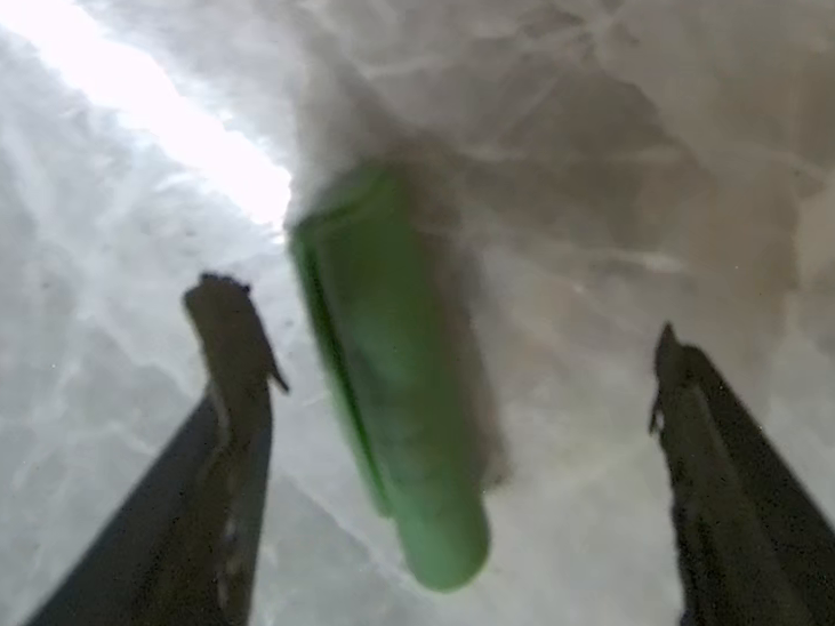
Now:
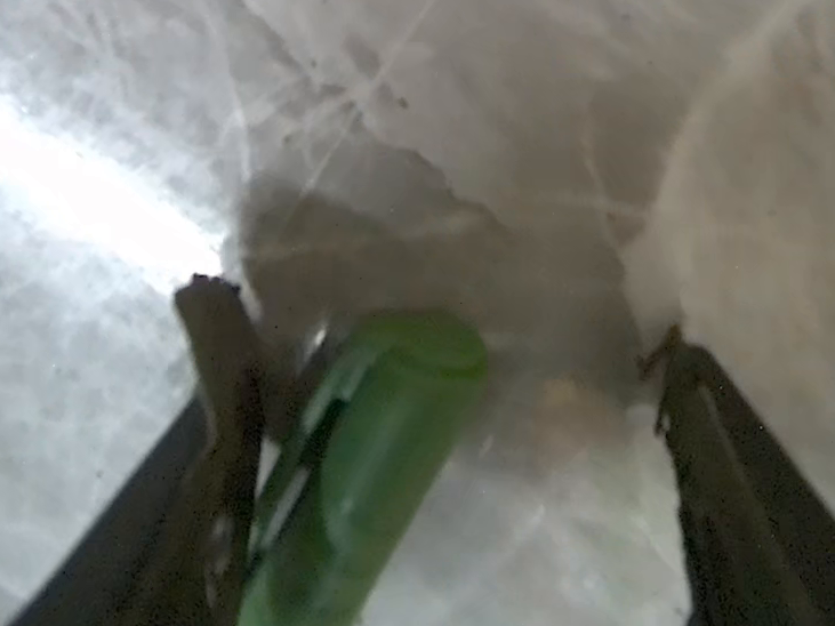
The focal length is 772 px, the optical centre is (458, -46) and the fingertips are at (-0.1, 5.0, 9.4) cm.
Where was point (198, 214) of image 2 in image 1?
[429, 109]
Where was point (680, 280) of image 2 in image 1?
out of view
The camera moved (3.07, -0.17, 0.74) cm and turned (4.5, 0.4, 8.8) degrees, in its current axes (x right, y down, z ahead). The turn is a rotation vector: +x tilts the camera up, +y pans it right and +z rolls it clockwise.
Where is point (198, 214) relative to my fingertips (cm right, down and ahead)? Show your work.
Same point in image 1: (429, 109)
Lens distortion: small
Corrected for the turn = (429, 109) rotated by (-4.5, -0.4, -8.8) degrees = (452, 176)
Parallax in x = 452 − 198 = 254 px
Pixels from centre = 452 − 458 = -6 px
Depth = (focal length × move right − pixels from centre × move ahead) ÷ parallax = (772 × 3.07 − (-6) × 0.74) ÷ 254 = (2370.04 − (-4.44)) ÷ 254 = 2374.48 ÷ 254 = 9.3 cm
Right of the camera ≈ -3.1 cm
Down from the camera ≈ 2.9 cm
From the fingertips = (right, down, depth) − fingertips = (-3.1, 2.9, 9.3) − (-0.1, 5.0, 9.4) = (-3.0, -2.1, -0.1) cm
Between the fingers? no
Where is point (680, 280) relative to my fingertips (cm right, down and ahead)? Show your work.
Same point in image 1: out of view, so can't triangulate
Estimated depth ≈ 9.7 cm
Right of the camera ≈ 2.8 cm
Down from the camera ≈ 3.8 cm
From the fingertips = (right, down, depth) − fingertips = (2.8, 3.8, 9.7) − (-0.1, 5.0, 9.4) = (2.9, -1.2, 0.3) cm
Between the fingers? maybe
